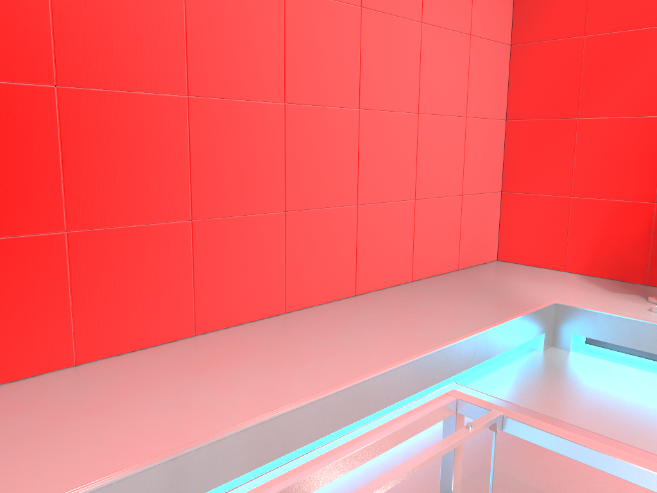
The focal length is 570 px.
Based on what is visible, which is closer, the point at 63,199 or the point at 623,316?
the point at 63,199

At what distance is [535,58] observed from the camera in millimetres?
3776

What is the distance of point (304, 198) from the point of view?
109 inches

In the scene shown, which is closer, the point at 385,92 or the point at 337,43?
the point at 337,43

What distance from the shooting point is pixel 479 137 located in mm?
3772

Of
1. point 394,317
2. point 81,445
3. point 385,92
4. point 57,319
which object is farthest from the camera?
point 385,92

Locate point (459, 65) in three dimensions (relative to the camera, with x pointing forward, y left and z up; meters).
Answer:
(3.51, -0.80, 1.12)

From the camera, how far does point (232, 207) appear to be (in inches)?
97.9

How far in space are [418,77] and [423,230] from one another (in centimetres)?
90

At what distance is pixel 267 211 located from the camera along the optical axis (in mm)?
2623

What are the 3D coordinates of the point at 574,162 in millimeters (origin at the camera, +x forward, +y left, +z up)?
(3667, -1586, 540)

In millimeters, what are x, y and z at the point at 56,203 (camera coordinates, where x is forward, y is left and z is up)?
(1978, 945, 148)

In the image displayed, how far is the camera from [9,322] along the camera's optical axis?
1.92 metres

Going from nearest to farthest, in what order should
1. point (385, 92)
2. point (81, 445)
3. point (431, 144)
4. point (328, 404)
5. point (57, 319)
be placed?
point (81, 445) < point (328, 404) < point (57, 319) < point (385, 92) < point (431, 144)

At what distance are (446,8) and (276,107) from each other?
1.43 metres

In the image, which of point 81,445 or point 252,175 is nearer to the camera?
point 81,445

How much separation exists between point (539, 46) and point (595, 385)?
2.27 m

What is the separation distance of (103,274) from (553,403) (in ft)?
6.22

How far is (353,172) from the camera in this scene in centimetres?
299

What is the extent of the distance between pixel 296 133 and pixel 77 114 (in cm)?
100

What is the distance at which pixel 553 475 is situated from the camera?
2.15 feet

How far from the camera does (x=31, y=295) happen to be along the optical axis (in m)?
1.96

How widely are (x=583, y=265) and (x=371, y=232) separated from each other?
60.4 inches
